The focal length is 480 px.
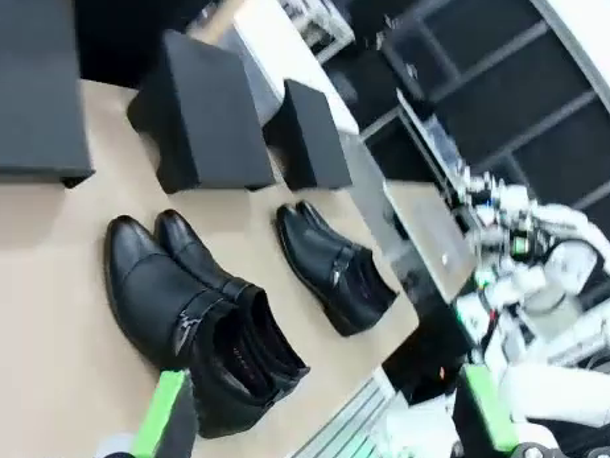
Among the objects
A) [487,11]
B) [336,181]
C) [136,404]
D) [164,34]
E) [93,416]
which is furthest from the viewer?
[487,11]

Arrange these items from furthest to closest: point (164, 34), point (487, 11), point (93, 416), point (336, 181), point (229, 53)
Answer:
point (487, 11)
point (336, 181)
point (229, 53)
point (164, 34)
point (93, 416)

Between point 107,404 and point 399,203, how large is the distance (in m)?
1.83

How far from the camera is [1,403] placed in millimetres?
326

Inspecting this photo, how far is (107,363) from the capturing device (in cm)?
44.1

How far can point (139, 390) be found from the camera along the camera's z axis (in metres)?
0.46

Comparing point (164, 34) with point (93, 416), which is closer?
point (93, 416)

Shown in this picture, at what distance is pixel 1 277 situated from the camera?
38.9 cm

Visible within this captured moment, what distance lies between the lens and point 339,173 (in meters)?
1.10

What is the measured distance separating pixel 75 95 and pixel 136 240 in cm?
17.8

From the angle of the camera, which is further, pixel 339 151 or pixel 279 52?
pixel 279 52

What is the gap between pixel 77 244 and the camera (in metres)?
0.49

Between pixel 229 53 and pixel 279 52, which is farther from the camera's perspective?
pixel 279 52

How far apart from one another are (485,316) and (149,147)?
192.2cm

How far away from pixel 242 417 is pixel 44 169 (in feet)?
1.04

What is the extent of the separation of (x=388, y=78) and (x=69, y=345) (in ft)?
17.31

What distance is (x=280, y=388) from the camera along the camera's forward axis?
496 mm

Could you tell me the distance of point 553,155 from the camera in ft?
14.50

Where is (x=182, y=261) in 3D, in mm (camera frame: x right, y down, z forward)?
(-145, 38, 556)

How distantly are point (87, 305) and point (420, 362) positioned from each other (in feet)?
6.37

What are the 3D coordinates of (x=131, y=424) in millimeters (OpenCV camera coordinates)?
(-173, 190, 423)

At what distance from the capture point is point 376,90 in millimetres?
5321

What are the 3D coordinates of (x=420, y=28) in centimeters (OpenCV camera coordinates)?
(127.5, -226.9, 496.1)
